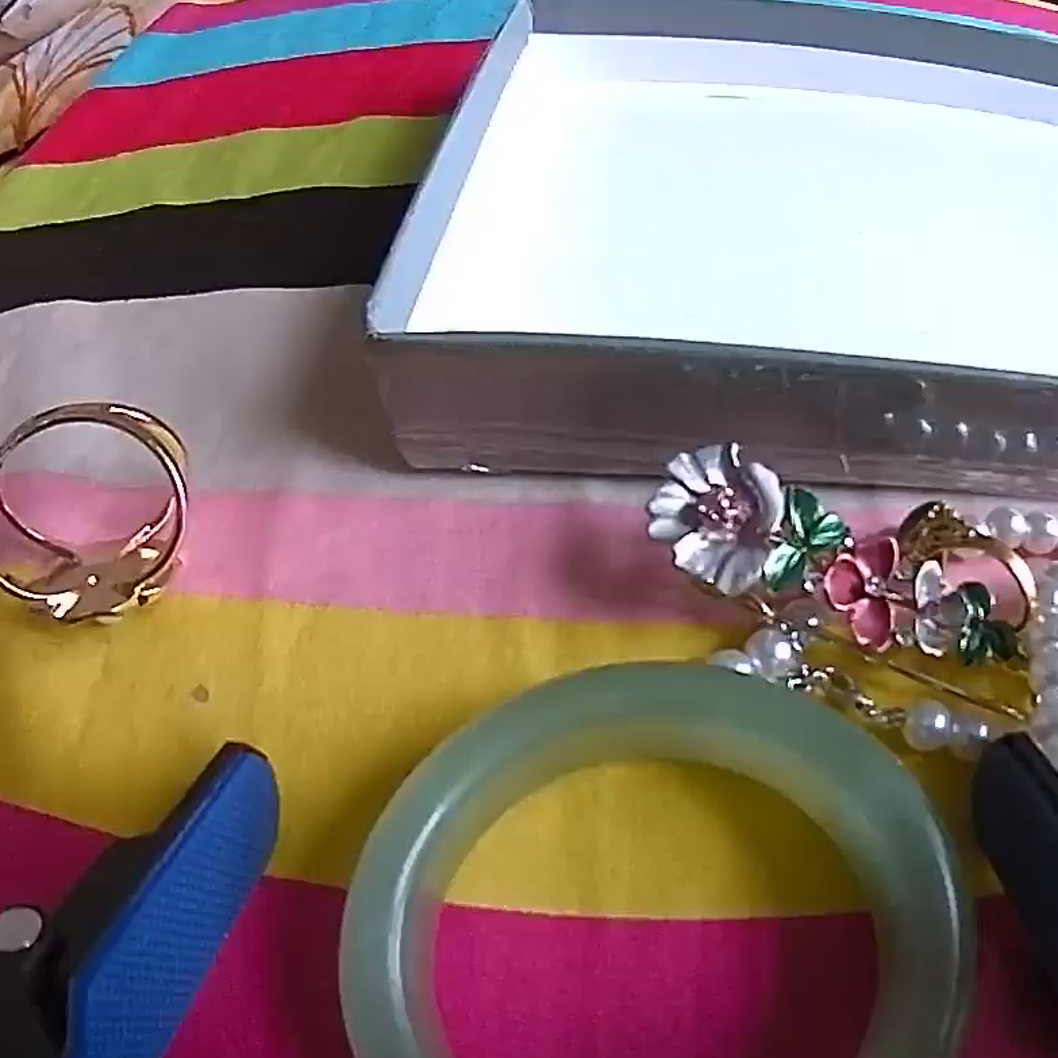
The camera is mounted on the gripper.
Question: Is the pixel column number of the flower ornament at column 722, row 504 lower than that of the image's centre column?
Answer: no

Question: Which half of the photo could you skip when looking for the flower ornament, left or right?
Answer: left

